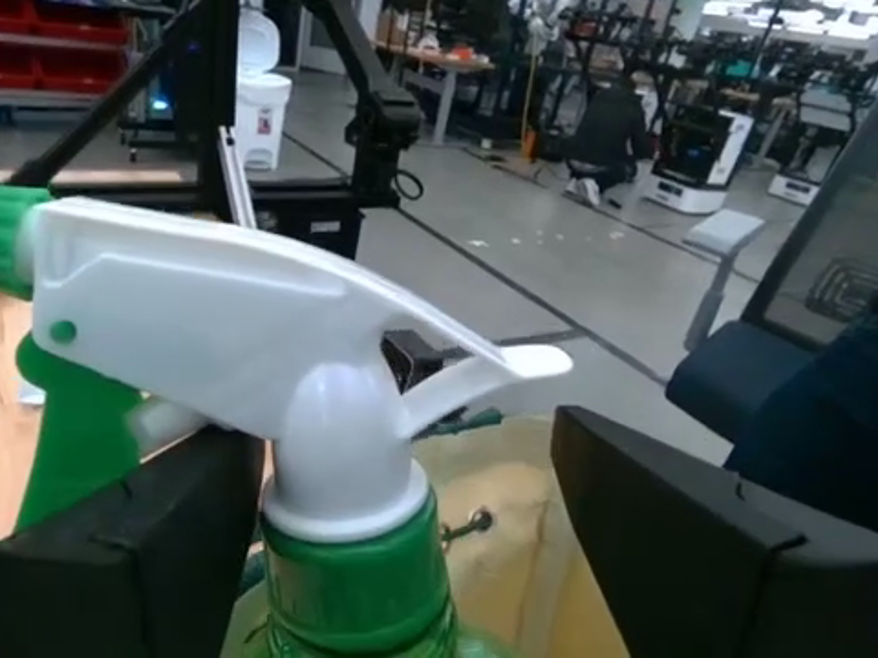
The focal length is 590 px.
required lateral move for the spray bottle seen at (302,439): left
